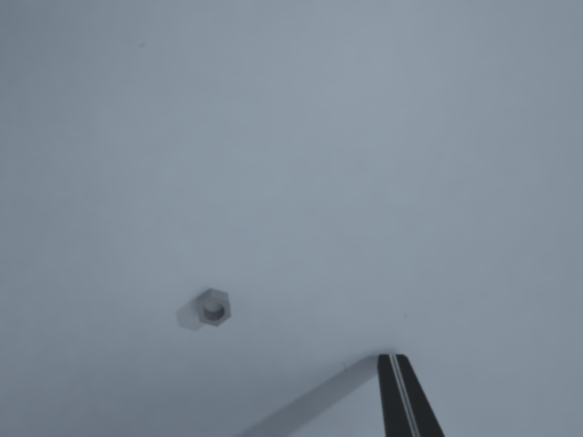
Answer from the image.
1. With the surface at (x=155, y=8) as zero, what's the depth of the nut at (x=213, y=316), in cm? Roughly is fine.
3
2. How far does the camera sit from the surface at (x=430, y=19), in cm? Roughly is fine.
13
3. Looking at this photo, what's the depth of the surface at (x=522, y=416), in cm? Roughly is fine.
19
4. Give me the difference in range between the surface at (x=489, y=338) and the surface at (x=446, y=56), the first being farther. In cm, please. Roughly is fine.
4
5. Does the gap between the lens and the surface at (x=581, y=428) exceed 50 cm? Answer yes or no.
no
6. Looking at this photo, what's the depth of the surface at (x=445, y=317), in cm? Roughly is fine.
17
7. Tell me how far it is between the nut at (x=213, y=316) and the surface at (x=489, y=338). In cm, please. Roughly is fine.
10
8. what is distance between the surface at (x=446, y=56) and the surface at (x=522, y=416)
In cm, please. Roughly is fine.
14
